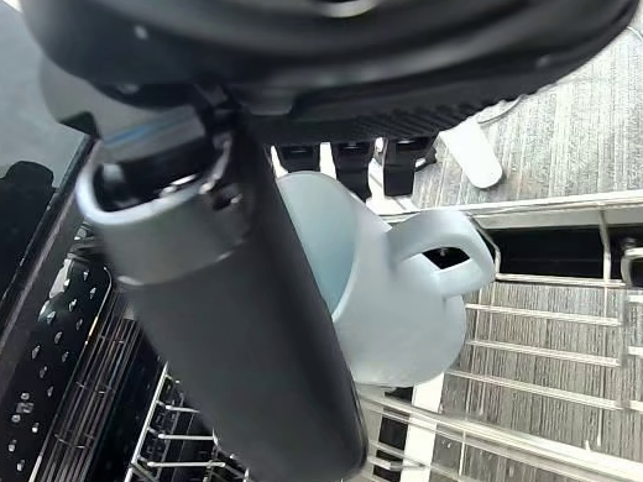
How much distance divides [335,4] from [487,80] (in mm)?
26

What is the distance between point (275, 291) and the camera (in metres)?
0.068

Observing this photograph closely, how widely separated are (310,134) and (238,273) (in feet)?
0.094

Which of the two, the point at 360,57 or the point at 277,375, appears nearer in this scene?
the point at 360,57

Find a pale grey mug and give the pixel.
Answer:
(396, 298)

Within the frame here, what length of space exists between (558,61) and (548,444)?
269 millimetres

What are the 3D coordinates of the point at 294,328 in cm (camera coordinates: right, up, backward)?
(-0.5, -1.7, -7.4)

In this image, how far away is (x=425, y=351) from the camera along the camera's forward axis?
7.08 inches

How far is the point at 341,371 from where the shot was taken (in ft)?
0.290

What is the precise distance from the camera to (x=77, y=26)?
0.150 feet

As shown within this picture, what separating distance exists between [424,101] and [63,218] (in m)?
0.203

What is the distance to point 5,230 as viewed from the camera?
172 millimetres

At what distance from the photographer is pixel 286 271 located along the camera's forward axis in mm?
70

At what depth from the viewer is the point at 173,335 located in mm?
68

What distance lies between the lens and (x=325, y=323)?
82 millimetres

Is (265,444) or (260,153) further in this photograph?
(265,444)

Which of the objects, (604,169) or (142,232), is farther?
(604,169)

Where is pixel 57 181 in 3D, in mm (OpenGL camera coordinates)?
(-138, 32, -188)
